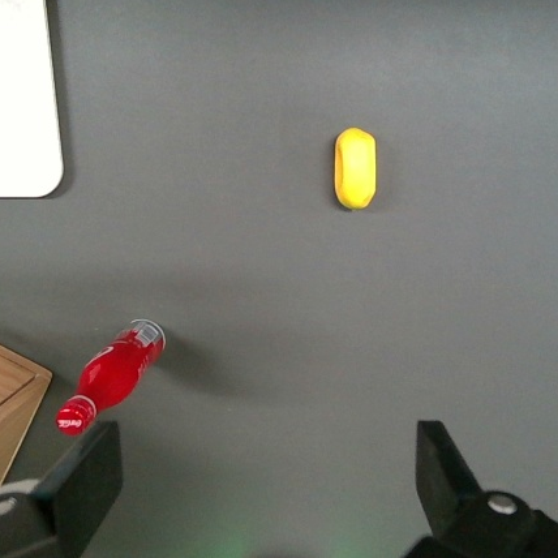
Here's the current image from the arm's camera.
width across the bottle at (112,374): 5.0 centimetres
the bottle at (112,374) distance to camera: 48.6 centimetres
